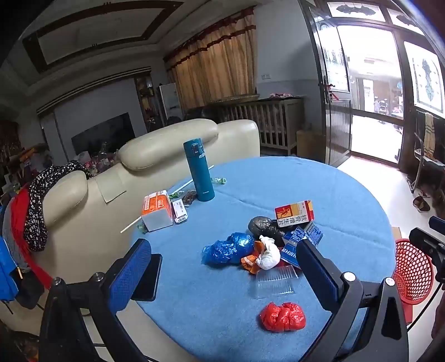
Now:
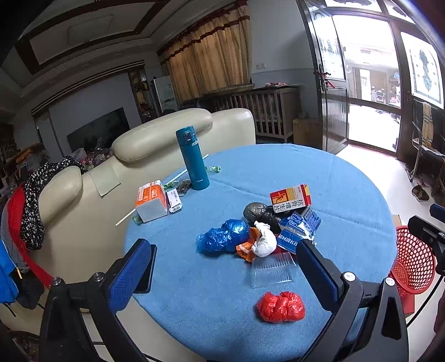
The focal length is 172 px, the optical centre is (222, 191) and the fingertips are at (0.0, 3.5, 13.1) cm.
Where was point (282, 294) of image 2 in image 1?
[285, 304]
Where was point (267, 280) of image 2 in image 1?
[270, 292]
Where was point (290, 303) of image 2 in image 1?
[292, 313]
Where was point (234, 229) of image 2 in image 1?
[239, 242]
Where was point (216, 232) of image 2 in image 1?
[222, 244]
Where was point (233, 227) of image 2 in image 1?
[238, 240]
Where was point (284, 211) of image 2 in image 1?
[288, 225]
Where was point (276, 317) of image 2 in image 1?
[278, 326]
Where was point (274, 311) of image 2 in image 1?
[276, 320]
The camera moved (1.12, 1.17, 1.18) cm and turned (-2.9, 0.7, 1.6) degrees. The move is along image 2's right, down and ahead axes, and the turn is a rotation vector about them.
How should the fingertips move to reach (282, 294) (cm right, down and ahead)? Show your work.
Match in image 1: (285, 304)
Lens distortion: too large to triangulate
Depth by eye ≈ 24.4 cm
Right of the camera ≈ 10.5 cm
Down from the camera ≈ 17.7 cm
Offset = (right, down, depth) - fingertips = (10.5, 17.7, 24.4) - (0.0, 3.5, 13.1) = (10.5, 14.2, 11.3) cm
Would closing now pinch that exact spot? no
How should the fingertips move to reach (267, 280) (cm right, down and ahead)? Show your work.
Match in image 1: (270, 292)
Lens distortion: too large to triangulate
Depth by eye ≈ 28.9 cm
Right of the camera ≈ 8.7 cm
Down from the camera ≈ 17.2 cm
Offset = (right, down, depth) - fingertips = (8.7, 17.2, 28.9) - (0.0, 3.5, 13.1) = (8.7, 13.7, 15.8) cm
Would closing now pinch that exact spot? no
